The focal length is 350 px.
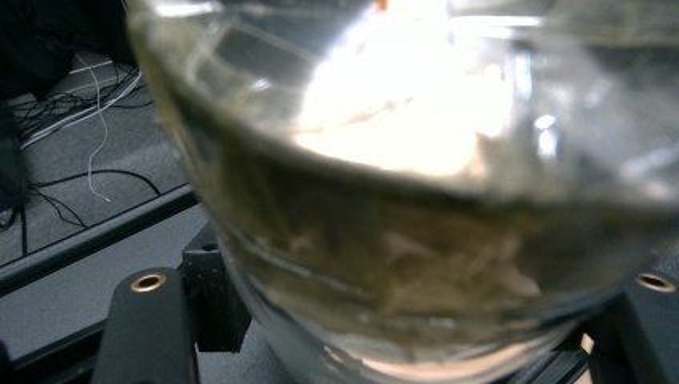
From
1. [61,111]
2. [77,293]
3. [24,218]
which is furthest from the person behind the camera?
[61,111]

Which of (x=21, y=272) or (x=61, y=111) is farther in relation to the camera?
(x=61, y=111)

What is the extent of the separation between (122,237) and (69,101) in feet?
7.321

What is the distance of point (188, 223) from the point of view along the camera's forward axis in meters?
0.167

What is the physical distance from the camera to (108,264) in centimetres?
15.4

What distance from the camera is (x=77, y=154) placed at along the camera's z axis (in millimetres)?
1613

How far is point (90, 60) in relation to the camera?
2019 millimetres

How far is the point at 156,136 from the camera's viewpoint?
167.8 centimetres

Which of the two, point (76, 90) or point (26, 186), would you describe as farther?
point (76, 90)

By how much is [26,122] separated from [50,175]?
1.549ft

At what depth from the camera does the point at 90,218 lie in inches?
54.63

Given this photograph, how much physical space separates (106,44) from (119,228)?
2.324 meters

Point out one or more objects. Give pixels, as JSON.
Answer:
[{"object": "clear glass vessel", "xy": [417, 199]}]

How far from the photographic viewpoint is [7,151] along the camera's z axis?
60.44 inches

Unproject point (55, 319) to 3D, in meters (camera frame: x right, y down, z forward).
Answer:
(-0.114, 0.051, 0.139)

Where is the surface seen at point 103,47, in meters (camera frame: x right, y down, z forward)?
(-1.358, -0.835, 1.978)

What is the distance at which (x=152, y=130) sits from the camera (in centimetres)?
170.9

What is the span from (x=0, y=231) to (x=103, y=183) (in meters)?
0.383
